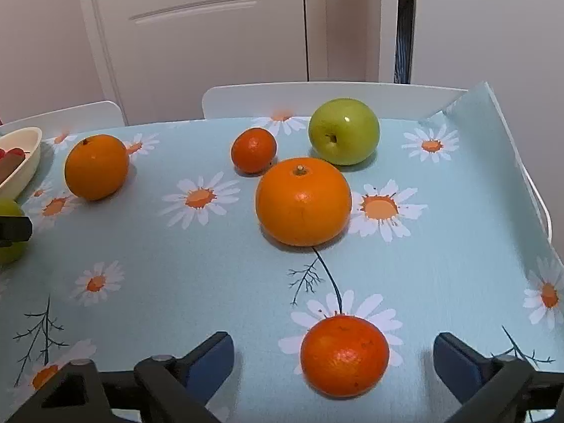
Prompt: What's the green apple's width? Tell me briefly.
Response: About 5.6 centimeters.

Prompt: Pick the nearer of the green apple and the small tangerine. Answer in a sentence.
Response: It looks like the small tangerine is nearer.

